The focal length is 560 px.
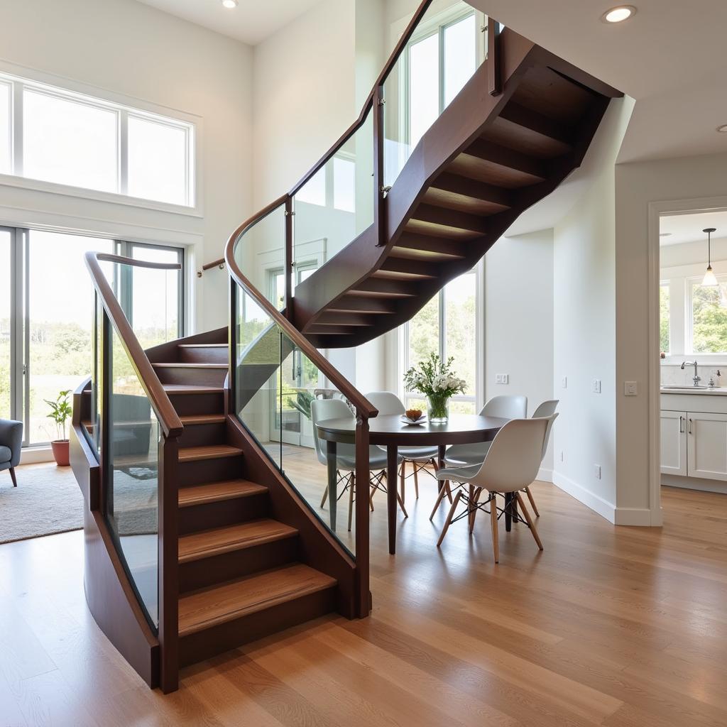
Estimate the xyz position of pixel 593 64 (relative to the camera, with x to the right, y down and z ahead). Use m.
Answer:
(1.20, -1.56, 2.94)

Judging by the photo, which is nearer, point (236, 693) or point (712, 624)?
point (236, 693)

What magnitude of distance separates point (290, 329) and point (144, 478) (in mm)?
1102

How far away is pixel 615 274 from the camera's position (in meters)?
4.23

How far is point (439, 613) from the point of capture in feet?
9.07

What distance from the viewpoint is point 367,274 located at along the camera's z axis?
4.48 m

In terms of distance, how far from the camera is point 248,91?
28.8 ft

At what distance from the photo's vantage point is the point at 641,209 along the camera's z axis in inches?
164

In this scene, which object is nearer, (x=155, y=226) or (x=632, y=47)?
(x=632, y=47)

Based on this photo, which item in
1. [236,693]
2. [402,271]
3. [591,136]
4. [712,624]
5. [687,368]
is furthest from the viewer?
[687,368]

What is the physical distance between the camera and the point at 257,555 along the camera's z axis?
9.17 ft

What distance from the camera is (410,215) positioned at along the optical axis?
403 centimetres

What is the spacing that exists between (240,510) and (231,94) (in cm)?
754

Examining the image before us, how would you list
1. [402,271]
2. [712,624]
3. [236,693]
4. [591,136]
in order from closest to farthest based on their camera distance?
[236,693]
[712,624]
[591,136]
[402,271]

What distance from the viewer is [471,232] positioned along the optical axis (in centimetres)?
468

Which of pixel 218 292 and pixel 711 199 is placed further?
pixel 218 292

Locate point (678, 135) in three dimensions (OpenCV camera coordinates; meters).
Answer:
(2.08, -1.51, 3.73)

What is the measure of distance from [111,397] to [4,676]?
1.19 metres

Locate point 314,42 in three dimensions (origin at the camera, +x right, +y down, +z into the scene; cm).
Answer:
(-68, -440, 775)

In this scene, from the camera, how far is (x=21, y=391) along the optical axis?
679cm

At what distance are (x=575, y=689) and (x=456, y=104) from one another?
3.27 meters

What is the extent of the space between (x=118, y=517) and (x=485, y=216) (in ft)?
11.8

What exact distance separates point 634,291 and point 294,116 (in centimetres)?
569
